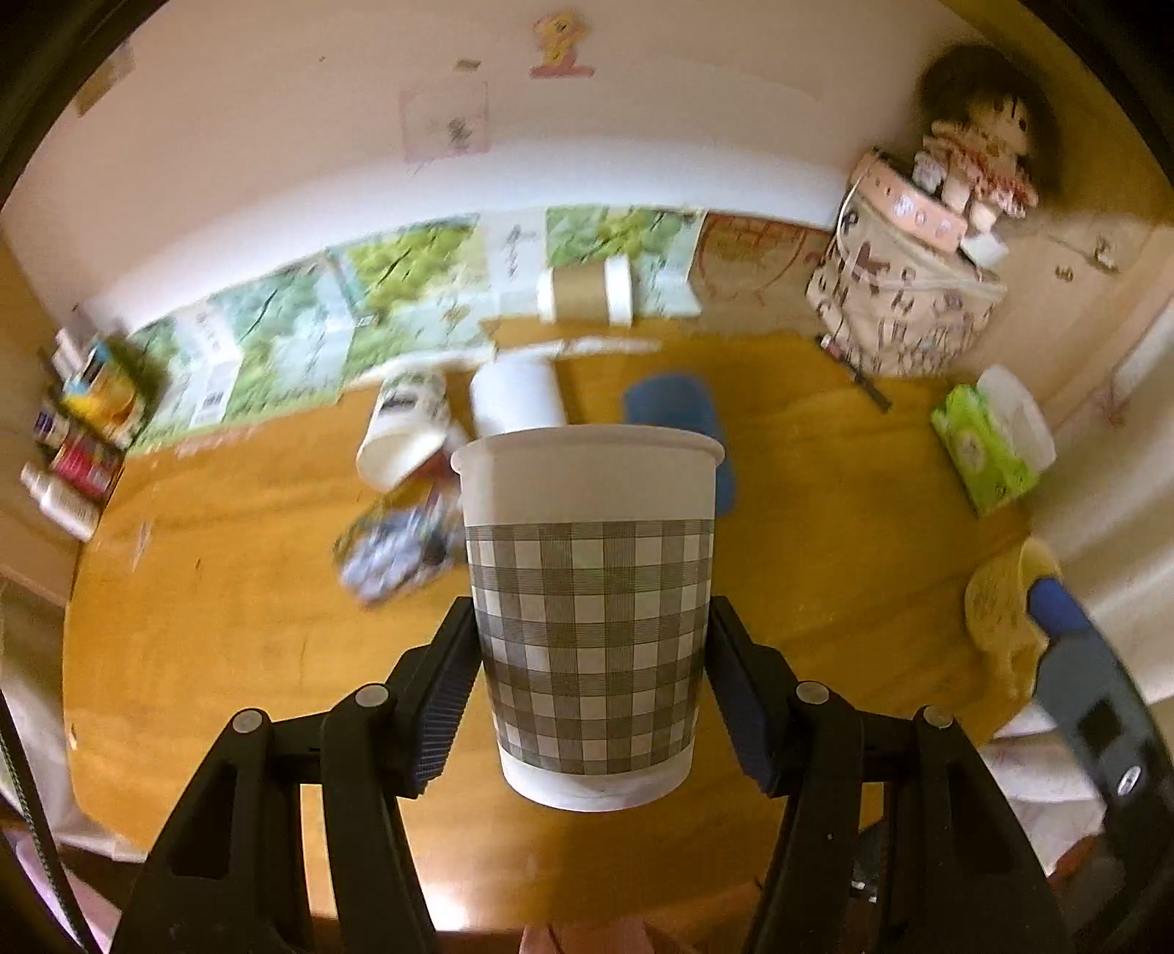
Express the location of the crumpled wrapper relative to the camera as a 3D vector in cm, with the axes being x right, y down, z forward. [-11.1, 3.0, 24.5]
